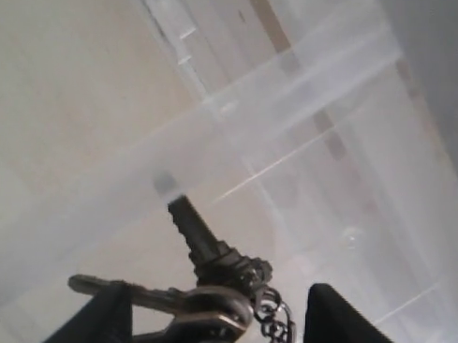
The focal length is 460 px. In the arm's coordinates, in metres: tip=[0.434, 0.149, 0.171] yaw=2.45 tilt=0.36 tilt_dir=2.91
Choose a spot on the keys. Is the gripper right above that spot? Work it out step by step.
Keys: at (211, 309)
Spot straight below the gripper: (207, 290)
Gap right in the picture ≈ 0.001 m
Gap up in the picture ≈ -0.006 m
Picture right, in the arm's axes = (cos(yaw), sin(yaw)) = (cos(2.45), sin(2.45)) = (-0.770, 0.638)
Picture up, in the arm's axes = (-sin(yaw), cos(yaw)) = (-0.638, -0.770)
Move = gap right × picture right + gap up × picture up = 0.001 × (-0.770, 0.638) + (-0.006) × (-0.638, -0.770) = (0.003, 0.005) m
New position = tip + move = (0.434, 0.149) + (0.003, 0.005) = (0.437, 0.154) m
Distance to move = √(0.003² + 0.005²) = 0.006 m
Lined up (within 0.02 m)? 0.006 < 0.02, so yes
